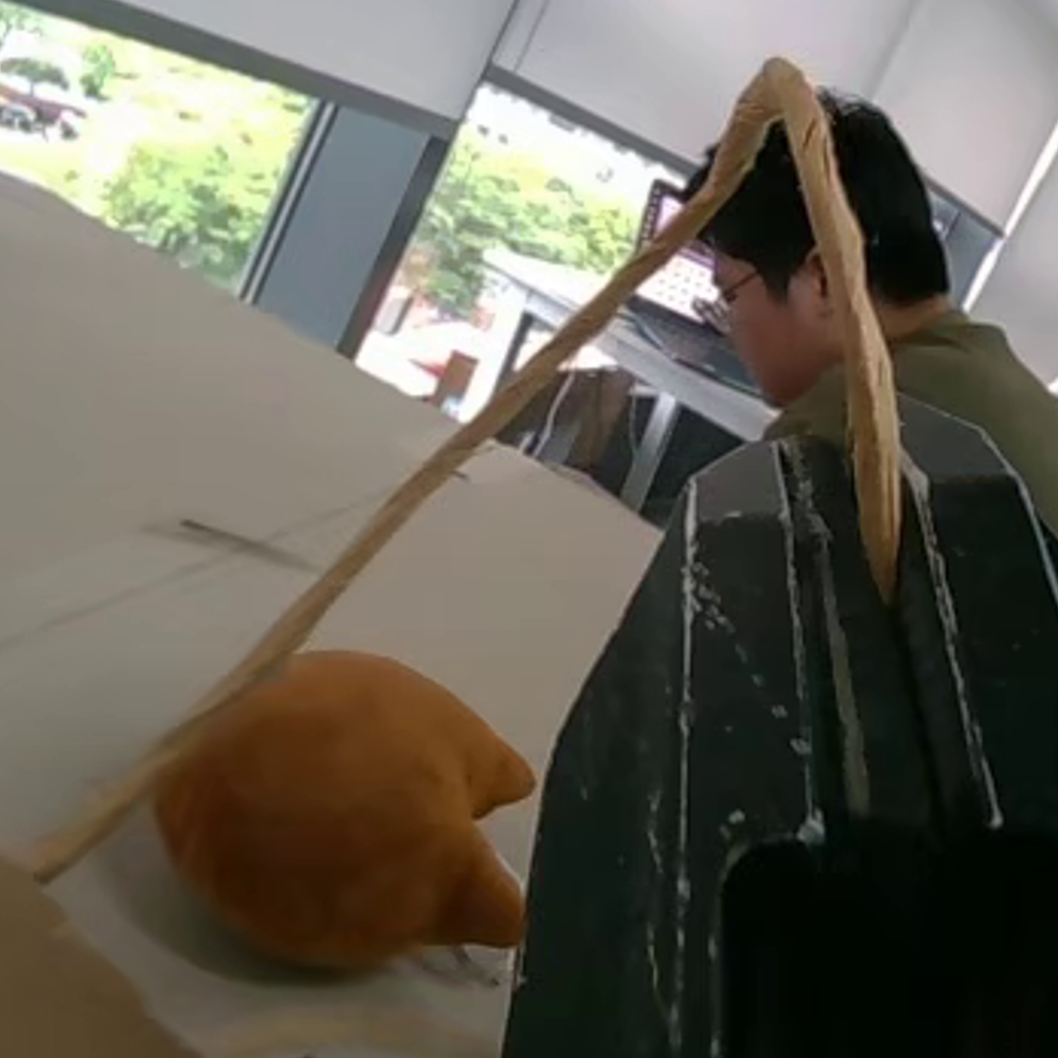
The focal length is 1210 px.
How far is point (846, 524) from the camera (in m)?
0.075
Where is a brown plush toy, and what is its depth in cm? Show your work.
Position in the image: (320, 819)
Edges: (331, 968), (356, 656)
Size in pixels = sqrt((356 - 331)^2 + (968 - 656)^2) = 313 px
Real size ≈ 7.4 cm
Depth = focal length * real size / size in pixels = 1210 * 7.4 / 313 = 28.6 cm
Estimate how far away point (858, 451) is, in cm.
7.6
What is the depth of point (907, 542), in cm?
7.0
